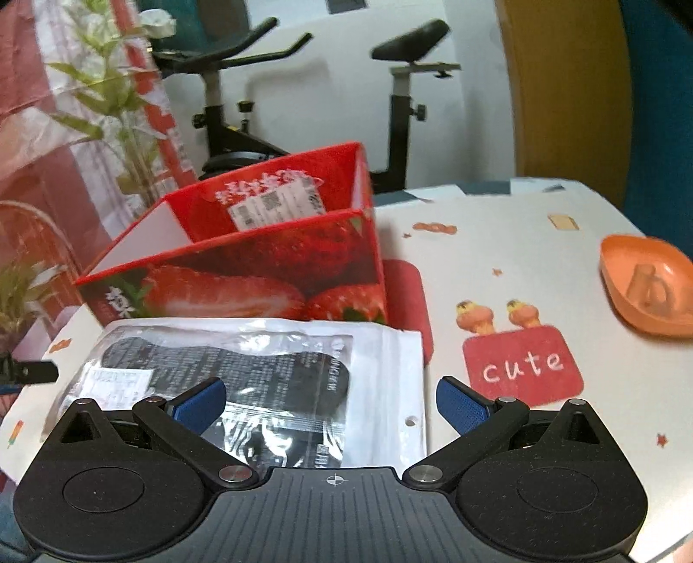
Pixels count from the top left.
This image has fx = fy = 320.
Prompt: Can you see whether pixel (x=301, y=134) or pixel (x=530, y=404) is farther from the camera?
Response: pixel (x=301, y=134)

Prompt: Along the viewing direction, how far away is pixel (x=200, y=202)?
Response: 43.0 cm

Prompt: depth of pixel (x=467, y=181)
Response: 115.2 cm

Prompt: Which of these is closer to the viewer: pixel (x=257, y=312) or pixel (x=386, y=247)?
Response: pixel (x=257, y=312)

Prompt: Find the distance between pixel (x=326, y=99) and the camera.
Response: 103.4 cm

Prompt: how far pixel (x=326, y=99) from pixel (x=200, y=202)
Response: 87.5 cm

